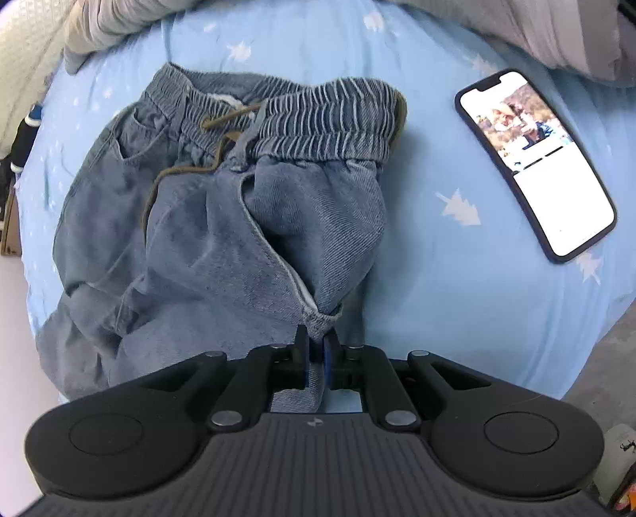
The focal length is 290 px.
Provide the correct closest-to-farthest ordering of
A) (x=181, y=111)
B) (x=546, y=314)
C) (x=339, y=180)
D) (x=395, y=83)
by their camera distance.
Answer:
(x=339, y=180), (x=546, y=314), (x=395, y=83), (x=181, y=111)

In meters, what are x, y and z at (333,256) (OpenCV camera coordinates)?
(0.008, -0.002, 0.130)

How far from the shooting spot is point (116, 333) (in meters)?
0.250

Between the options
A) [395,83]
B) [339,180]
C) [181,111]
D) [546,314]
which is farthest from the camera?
[181,111]

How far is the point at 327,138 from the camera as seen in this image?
0.137 m

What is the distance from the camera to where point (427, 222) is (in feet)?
0.636

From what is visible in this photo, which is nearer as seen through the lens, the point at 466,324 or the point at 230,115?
the point at 466,324

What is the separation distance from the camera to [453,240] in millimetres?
186

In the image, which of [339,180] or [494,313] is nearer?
[339,180]

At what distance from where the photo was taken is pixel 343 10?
225 mm

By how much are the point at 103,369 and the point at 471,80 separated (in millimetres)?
551

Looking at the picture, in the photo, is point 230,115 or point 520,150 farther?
point 230,115

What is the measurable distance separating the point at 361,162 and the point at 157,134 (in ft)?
0.800

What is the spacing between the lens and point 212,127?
0.226 metres

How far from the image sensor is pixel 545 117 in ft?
0.490

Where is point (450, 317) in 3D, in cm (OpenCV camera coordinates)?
(9.1, 3.9, 18.4)

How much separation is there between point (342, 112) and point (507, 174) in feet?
0.407

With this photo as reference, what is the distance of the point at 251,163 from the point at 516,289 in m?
0.186

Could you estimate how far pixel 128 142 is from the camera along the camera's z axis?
28.3cm

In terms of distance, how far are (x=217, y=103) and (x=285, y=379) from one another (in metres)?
0.236

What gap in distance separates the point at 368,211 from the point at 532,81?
19.2 cm

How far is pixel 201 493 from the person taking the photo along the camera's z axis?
34mm

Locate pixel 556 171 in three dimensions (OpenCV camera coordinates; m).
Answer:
(0.167, -0.062, 0.148)
